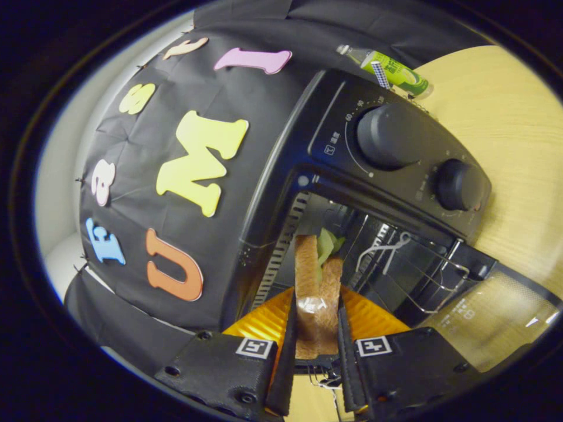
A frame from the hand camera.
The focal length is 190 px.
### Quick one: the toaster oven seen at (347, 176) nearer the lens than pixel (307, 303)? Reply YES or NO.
YES

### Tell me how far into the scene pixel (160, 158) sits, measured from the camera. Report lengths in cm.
Approximately 63.4 cm

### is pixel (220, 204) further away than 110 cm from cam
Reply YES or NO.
NO

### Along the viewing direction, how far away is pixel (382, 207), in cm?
Approximately 8.5 cm

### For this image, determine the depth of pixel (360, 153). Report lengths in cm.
Approximately 7.4 cm

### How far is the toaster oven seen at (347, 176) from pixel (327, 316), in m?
Approximately 0.092 m

